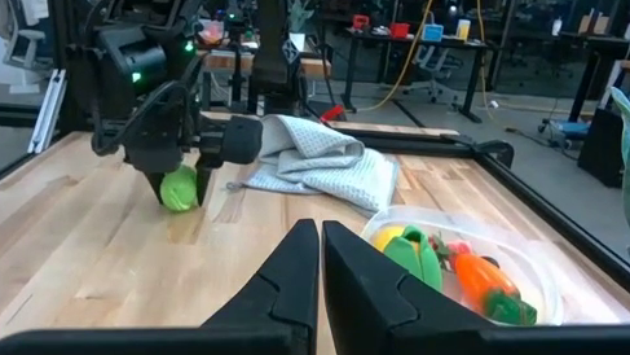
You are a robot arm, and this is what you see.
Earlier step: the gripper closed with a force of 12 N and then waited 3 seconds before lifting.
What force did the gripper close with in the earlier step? The gripper closed with a force of 12 N.
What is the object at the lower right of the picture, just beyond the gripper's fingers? It is a clear container with colourful toy fruit and vegetables in it.
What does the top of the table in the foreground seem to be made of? Light-coloured wood
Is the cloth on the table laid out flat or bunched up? The cloth is bunched up in a loose, crumpled heap.
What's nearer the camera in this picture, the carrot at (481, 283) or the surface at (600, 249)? carrot at (481, 283)
